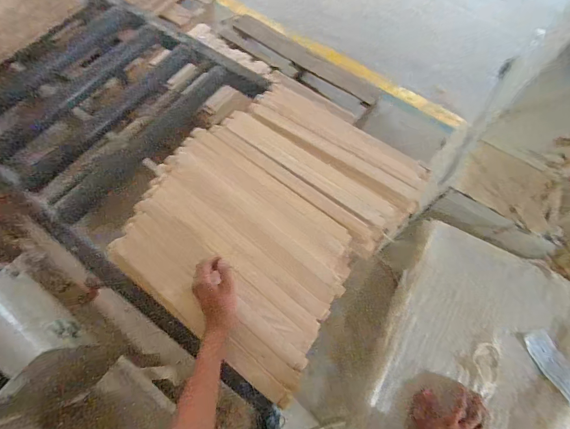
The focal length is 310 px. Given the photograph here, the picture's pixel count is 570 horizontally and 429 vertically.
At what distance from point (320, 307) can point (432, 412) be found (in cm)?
28.0

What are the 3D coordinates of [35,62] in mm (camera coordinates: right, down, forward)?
(-828, -505, 1021)

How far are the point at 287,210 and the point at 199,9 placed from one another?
2.069 metres

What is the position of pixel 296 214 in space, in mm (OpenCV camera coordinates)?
(25, 1, 652)

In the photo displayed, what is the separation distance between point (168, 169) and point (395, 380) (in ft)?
2.077

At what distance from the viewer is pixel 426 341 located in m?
0.613

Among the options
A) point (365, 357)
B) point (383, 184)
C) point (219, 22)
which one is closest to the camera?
point (383, 184)

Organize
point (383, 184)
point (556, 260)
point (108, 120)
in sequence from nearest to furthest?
point (383, 184)
point (556, 260)
point (108, 120)

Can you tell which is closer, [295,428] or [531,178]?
[531,178]

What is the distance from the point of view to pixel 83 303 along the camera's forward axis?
823mm

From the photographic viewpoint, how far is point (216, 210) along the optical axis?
0.619 meters

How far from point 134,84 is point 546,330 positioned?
4.006 ft

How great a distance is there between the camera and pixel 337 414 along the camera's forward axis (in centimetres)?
122.5

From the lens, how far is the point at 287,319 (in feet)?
1.833

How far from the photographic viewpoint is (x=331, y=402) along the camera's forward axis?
124.8 cm

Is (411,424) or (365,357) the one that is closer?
(411,424)

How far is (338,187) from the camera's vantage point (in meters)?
0.699

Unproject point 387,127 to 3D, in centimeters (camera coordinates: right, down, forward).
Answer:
(56.4, -48.1, 171.6)

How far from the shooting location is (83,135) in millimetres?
907

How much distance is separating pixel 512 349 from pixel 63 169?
3.877 feet

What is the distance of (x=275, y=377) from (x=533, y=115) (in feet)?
2.709

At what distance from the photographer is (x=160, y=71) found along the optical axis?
975 mm
